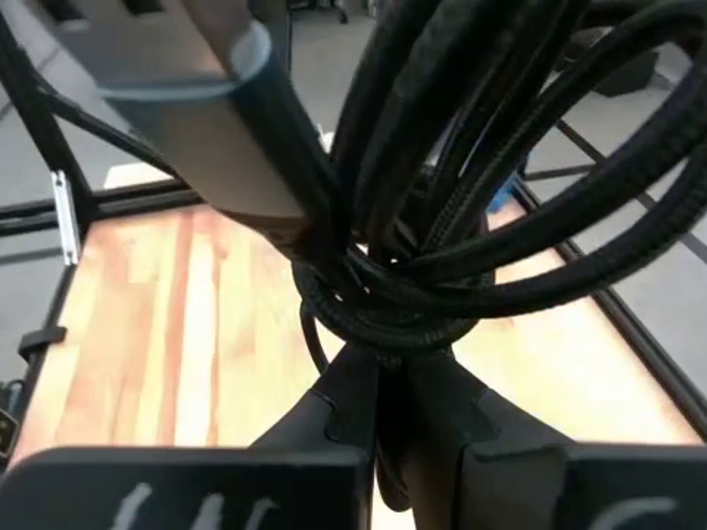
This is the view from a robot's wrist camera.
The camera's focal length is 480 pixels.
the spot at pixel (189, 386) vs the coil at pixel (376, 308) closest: coil at pixel (376, 308)
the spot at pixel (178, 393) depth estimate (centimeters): 55.1
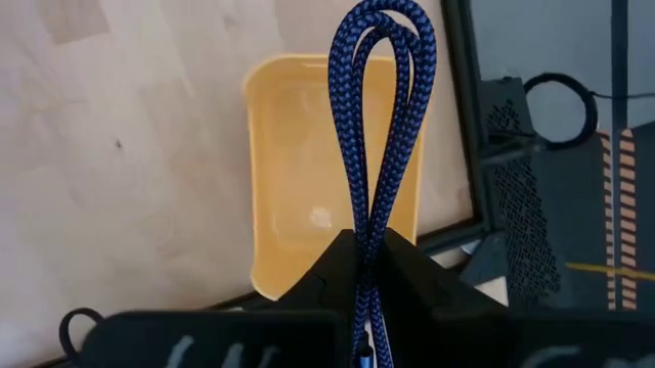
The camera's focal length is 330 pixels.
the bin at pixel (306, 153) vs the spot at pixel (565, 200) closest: bin at pixel (306, 153)
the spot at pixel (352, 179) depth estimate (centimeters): 9.3
